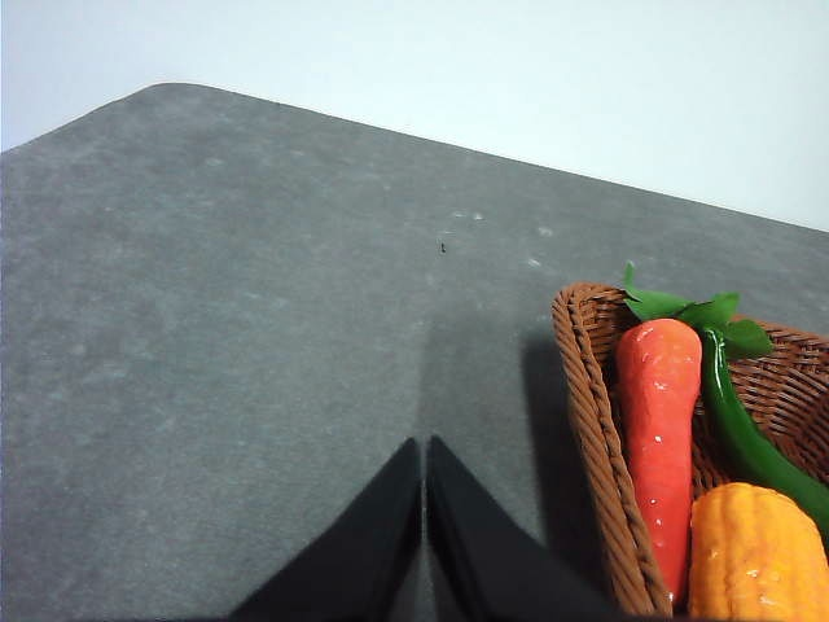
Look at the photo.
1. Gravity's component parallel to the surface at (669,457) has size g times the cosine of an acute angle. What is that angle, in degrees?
approx. 77°
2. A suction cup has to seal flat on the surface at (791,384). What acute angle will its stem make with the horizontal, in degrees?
approx. 20°
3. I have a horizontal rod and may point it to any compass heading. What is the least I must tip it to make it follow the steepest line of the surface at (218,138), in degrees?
approx. 0°
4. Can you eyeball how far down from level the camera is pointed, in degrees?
approx. 33°
